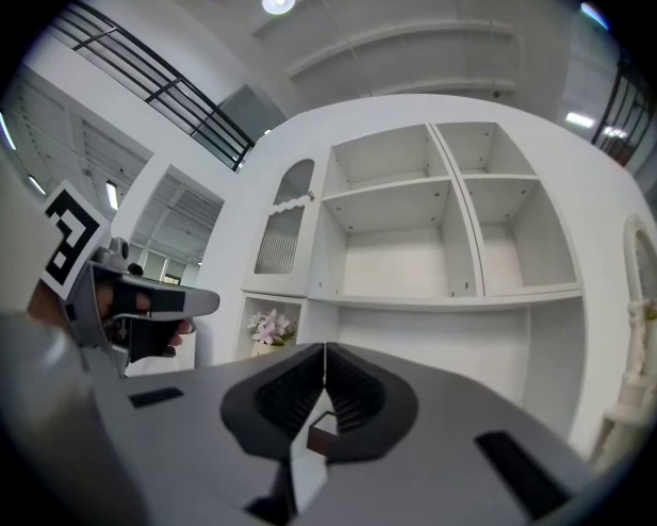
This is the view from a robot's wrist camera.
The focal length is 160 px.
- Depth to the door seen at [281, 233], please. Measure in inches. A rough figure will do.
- Estimated at 21 in.
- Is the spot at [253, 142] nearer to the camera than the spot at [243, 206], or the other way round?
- It's the spot at [243, 206].
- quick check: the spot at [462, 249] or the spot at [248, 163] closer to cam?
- The spot at [462, 249] is nearer the lens.
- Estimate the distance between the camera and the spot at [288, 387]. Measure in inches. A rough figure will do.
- The depth is 3 in.
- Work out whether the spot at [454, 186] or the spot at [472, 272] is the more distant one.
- Looks like the spot at [454, 186].
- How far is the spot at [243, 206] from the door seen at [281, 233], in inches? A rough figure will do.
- That's roughly 44 in.
